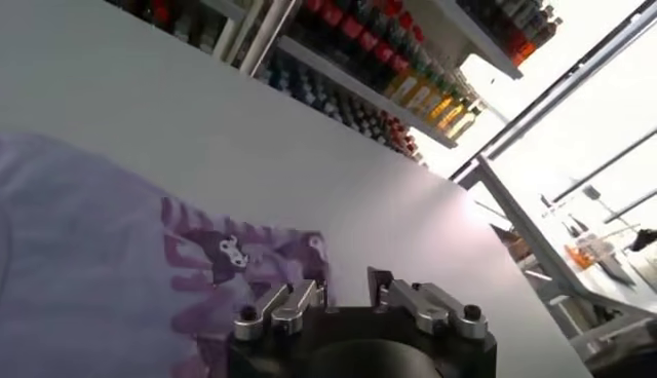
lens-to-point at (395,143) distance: 136 centimeters.
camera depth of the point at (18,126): 23 centimeters.
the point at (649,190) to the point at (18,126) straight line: 358 centimeters.
